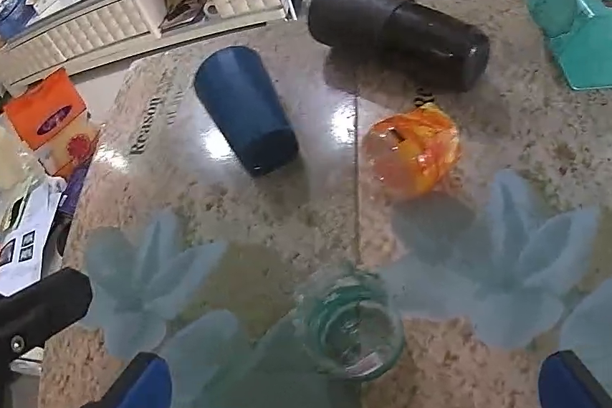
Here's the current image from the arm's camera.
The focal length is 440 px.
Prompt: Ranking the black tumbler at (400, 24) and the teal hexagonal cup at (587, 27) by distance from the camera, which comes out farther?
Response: the black tumbler

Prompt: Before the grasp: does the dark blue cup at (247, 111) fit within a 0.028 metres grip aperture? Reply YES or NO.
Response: NO

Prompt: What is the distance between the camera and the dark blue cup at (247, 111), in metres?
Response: about 0.36 metres

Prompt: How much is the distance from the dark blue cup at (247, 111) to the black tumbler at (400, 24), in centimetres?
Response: about 16 centimetres

